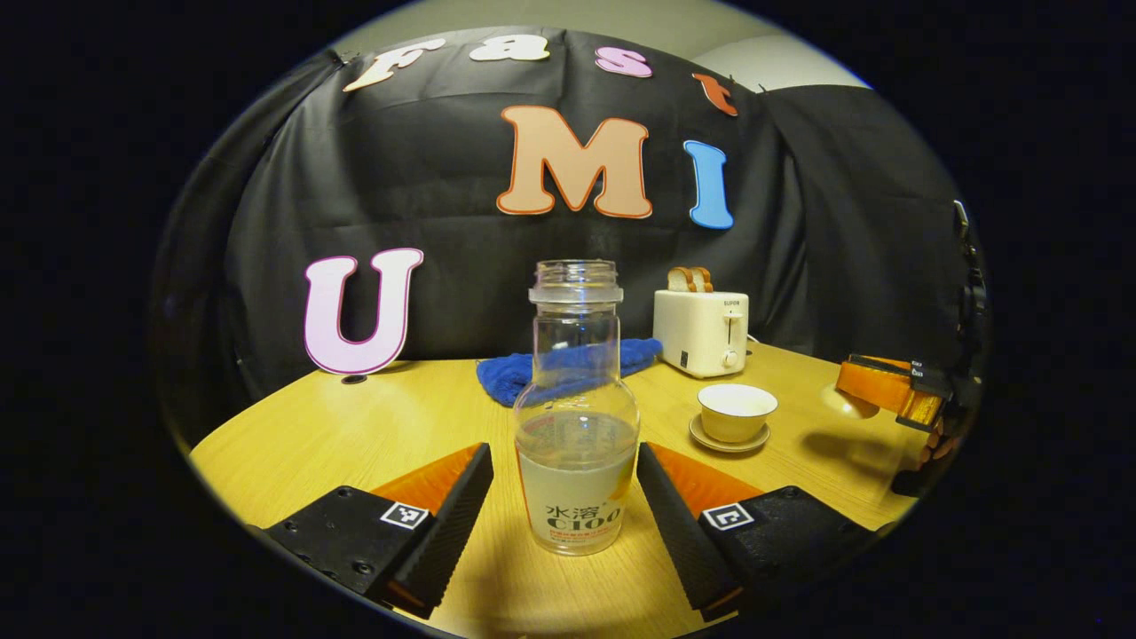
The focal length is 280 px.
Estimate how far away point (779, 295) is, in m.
0.671
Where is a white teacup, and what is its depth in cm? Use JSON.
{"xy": [739, 405], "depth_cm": 23.9}
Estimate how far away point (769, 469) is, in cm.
17.8
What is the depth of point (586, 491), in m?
0.101
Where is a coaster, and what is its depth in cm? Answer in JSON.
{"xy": [704, 437], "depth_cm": 23.4}
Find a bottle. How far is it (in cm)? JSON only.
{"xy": [573, 409], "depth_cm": 10.5}
